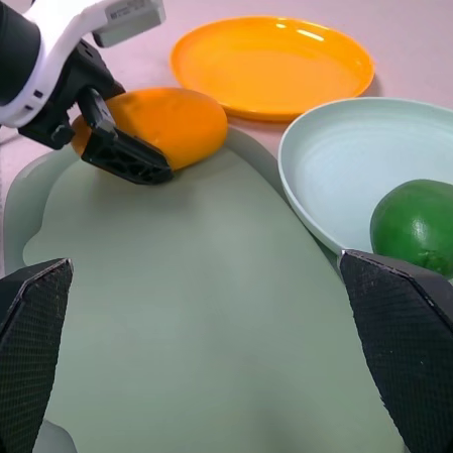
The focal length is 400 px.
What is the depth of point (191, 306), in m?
0.230
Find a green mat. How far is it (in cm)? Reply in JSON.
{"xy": [196, 343], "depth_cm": 21.5}
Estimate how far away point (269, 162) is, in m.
0.299
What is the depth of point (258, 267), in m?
0.244
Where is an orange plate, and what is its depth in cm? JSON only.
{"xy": [272, 67], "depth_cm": 40.1}
